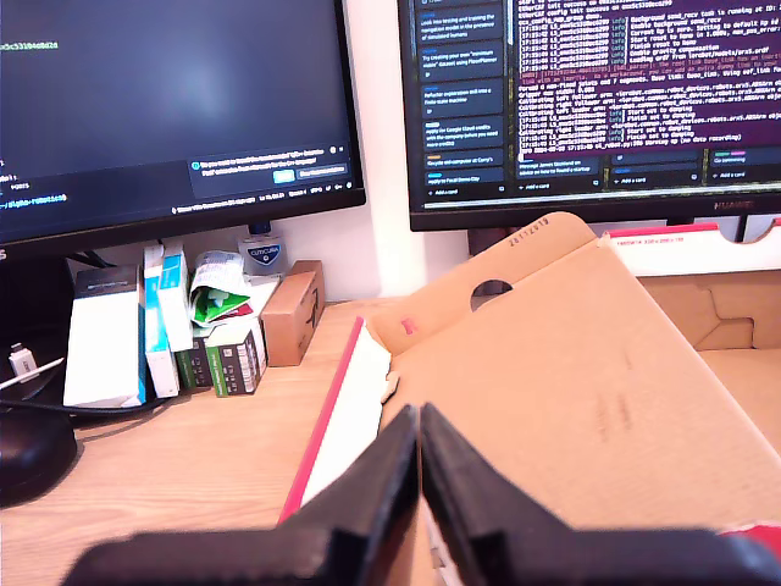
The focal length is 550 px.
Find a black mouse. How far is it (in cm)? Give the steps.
Location: (31, 457)
Opposite edges: (40, 409), (40, 496)
Apparent size = 496 - 409 = 87 px
Actual size ≈ 6.6 cm
Depth = focal length × actual size / apparent size = 550 × 6.6 / 87 = 41.7 cm
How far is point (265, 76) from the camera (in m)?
0.488
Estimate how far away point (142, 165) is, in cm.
46.5
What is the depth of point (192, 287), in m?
0.501
